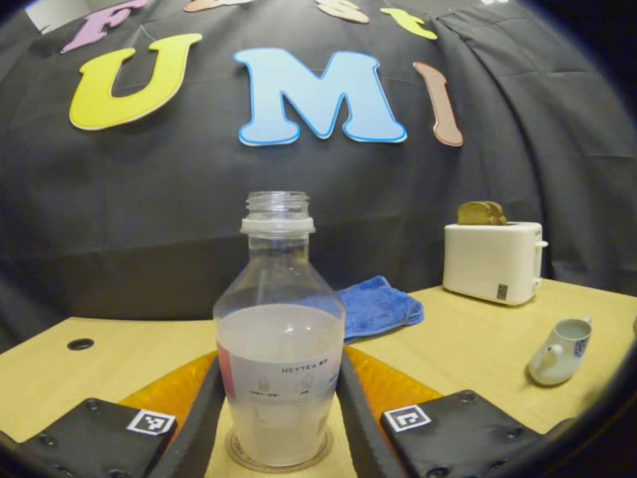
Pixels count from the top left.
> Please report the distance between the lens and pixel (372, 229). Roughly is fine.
Approximately 52cm.
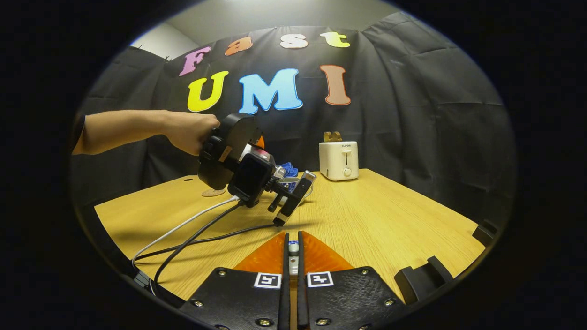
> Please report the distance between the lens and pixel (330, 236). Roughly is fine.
Approximately 21cm.
